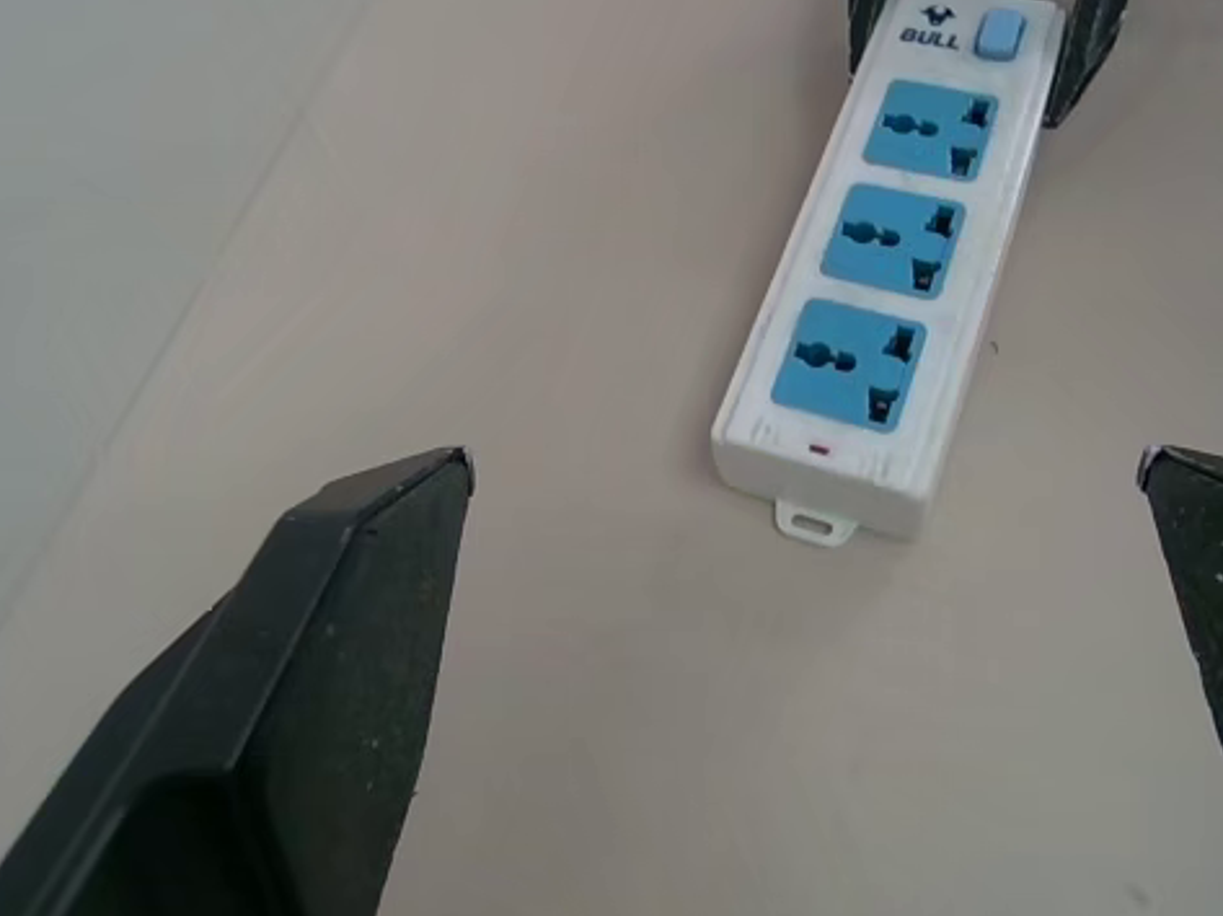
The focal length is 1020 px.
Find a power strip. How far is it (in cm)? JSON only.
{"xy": [839, 417], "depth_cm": 25.2}
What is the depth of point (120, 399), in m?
0.329
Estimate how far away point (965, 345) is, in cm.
25.8
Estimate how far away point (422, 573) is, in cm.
8.9
